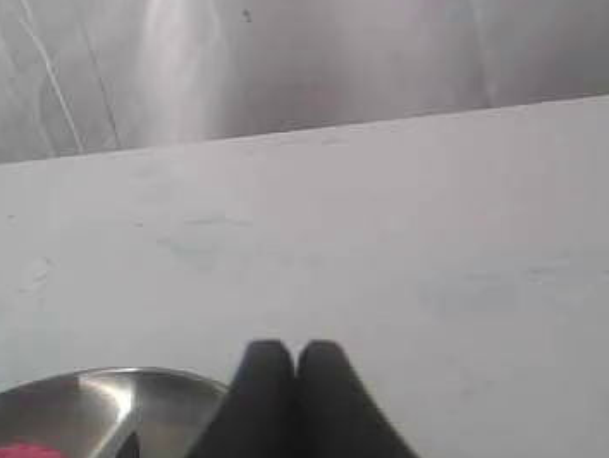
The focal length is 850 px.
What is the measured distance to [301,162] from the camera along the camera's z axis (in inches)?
27.14

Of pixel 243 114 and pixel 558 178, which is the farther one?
pixel 243 114

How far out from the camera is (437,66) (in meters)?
0.783

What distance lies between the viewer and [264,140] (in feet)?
2.456

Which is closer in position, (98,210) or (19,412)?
(19,412)

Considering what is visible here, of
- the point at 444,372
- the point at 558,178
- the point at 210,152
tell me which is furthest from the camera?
the point at 210,152

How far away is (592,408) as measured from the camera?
1.278 feet

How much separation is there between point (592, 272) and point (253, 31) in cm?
44.1

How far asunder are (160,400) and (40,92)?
0.554 metres

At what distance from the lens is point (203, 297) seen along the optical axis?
530 mm

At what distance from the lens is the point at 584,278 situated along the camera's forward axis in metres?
0.478

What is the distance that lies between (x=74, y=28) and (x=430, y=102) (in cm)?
36.5

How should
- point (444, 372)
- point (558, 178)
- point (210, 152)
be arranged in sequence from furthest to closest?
point (210, 152), point (558, 178), point (444, 372)

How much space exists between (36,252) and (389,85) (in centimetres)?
36.4

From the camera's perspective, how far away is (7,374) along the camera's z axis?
0.492m

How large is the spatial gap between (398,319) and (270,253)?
0.394 ft

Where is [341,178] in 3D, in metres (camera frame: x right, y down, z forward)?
(0.028, -0.039, 0.649)

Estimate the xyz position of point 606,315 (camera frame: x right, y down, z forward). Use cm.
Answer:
(15.4, 4.4, 44.5)

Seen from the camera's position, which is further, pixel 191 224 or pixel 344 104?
pixel 344 104

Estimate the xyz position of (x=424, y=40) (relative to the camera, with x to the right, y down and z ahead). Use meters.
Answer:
(0.110, -0.173, 0.773)

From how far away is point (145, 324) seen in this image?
20.20 inches

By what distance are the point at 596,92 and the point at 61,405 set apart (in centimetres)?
54.7

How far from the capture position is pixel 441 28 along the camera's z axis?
76.4cm
